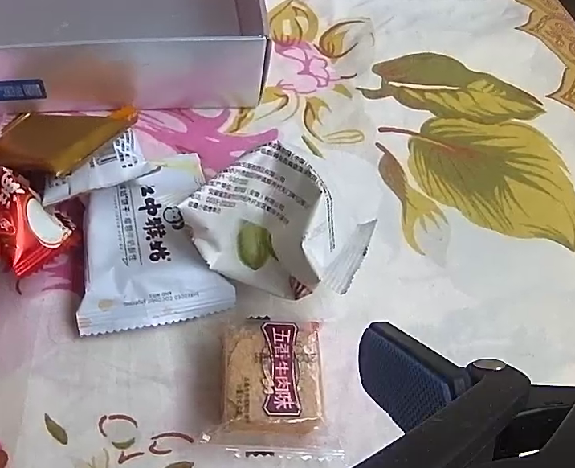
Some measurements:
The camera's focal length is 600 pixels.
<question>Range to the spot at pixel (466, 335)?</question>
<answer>25.3 centimetres</answer>
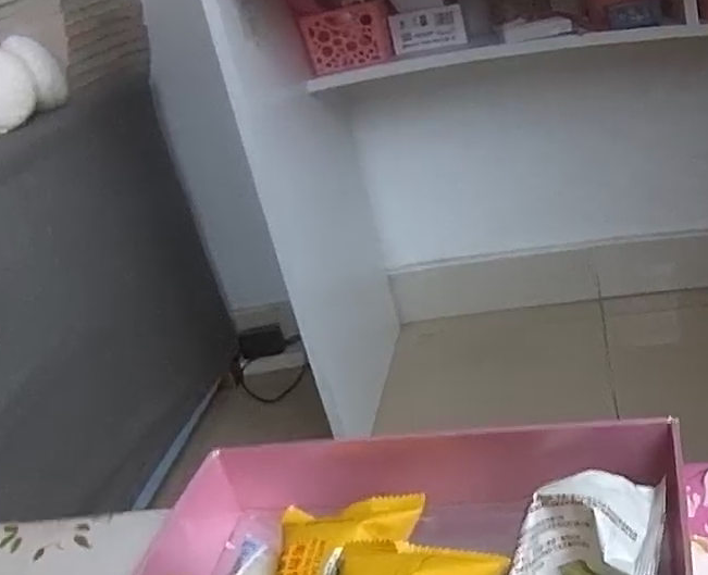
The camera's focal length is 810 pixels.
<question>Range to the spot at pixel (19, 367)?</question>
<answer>78.9 centimetres</answer>
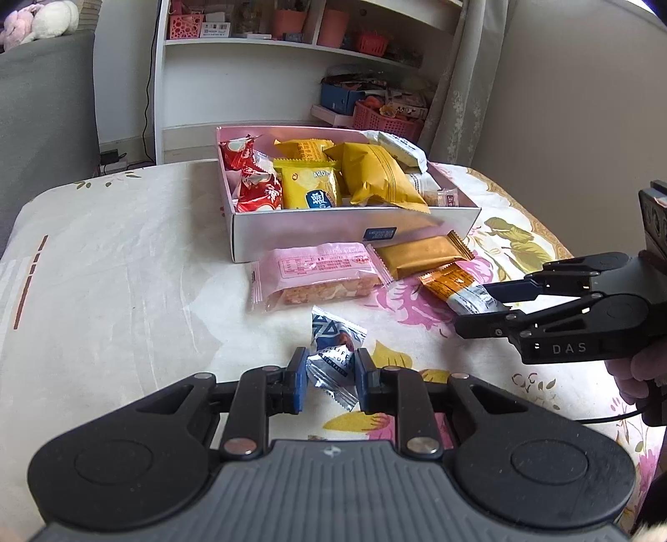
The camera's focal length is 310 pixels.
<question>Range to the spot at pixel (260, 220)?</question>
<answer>21.3 centimetres</answer>
